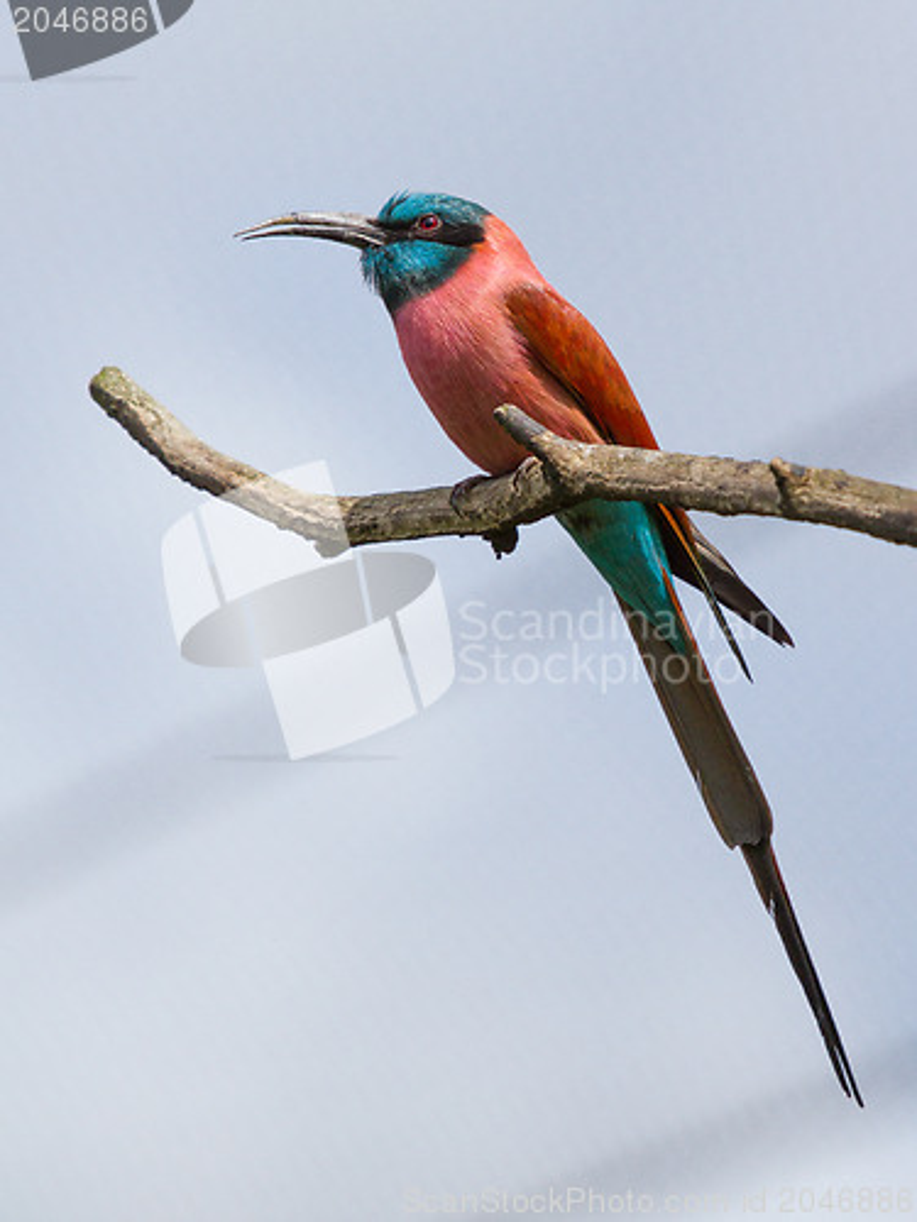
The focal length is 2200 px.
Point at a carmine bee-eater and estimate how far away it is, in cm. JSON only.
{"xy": [578, 399], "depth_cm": 70.8}
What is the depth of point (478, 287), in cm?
71.2
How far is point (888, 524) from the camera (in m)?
0.542
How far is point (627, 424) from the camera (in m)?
0.707
